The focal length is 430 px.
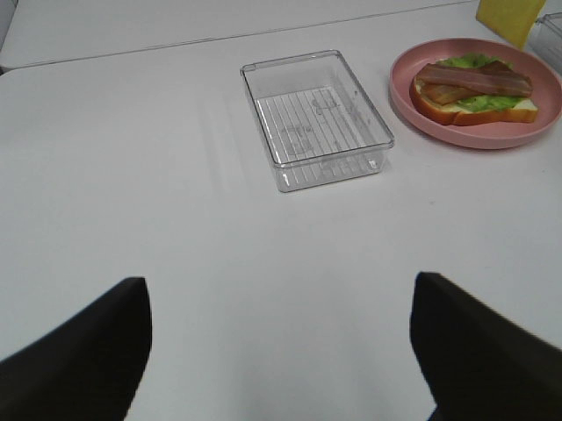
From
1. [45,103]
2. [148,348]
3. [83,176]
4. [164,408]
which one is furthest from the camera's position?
[45,103]

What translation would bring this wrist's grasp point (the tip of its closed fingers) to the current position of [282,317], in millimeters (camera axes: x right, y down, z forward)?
(2, 79, 260)

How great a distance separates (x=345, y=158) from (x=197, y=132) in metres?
0.198

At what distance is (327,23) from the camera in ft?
2.362

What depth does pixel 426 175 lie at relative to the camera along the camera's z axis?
49.0 centimetres

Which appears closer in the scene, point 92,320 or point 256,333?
point 92,320

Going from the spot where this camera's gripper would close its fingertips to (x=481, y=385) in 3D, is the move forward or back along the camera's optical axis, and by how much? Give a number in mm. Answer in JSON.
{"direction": "back", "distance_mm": 35}

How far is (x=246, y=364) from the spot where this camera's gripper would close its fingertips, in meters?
0.259

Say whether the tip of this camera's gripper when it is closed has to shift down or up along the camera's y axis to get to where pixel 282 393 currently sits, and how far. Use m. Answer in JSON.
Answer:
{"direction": "down", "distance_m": 0.125}

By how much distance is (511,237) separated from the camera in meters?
0.431

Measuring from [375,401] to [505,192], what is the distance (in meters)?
0.270

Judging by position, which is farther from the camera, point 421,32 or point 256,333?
point 421,32

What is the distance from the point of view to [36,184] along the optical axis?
0.493 m

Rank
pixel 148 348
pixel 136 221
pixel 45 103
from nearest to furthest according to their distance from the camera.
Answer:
pixel 148 348 → pixel 136 221 → pixel 45 103

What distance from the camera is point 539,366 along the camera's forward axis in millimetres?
74

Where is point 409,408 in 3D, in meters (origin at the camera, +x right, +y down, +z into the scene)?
(0.098, 0.163, 0.329)

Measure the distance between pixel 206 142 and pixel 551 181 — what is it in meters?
0.394

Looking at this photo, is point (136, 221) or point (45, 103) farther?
point (45, 103)

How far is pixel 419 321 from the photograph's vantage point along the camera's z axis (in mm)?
115

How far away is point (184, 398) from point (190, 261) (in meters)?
0.125

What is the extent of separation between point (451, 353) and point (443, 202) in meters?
0.391

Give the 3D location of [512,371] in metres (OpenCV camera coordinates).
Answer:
(0.040, 0.031, 0.075)

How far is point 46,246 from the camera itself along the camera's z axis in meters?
0.436

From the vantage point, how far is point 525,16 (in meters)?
0.617

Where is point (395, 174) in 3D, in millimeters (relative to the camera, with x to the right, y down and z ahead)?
(132, -20, 493)

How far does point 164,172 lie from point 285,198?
14.6 centimetres

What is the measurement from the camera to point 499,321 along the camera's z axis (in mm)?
91
